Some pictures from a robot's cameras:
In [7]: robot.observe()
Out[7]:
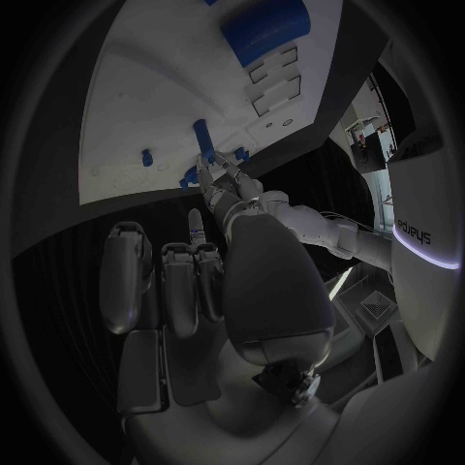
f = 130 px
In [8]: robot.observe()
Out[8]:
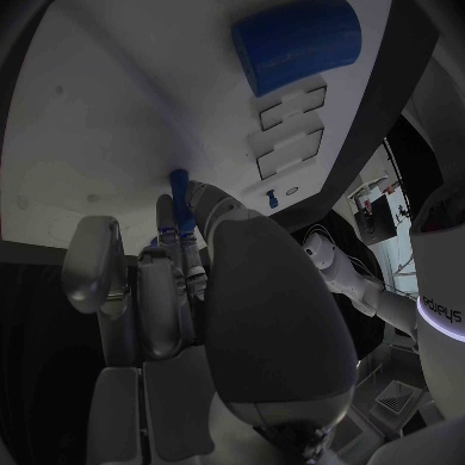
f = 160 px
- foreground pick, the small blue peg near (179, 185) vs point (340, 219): The small blue peg near (179, 185).
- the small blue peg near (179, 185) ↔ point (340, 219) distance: 166 cm.
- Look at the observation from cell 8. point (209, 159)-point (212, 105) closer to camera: Point (212, 105).
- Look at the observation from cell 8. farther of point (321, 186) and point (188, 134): Point (321, 186).
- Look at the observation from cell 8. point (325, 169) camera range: 24 cm.
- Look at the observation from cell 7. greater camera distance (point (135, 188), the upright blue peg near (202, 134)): Point (135, 188).
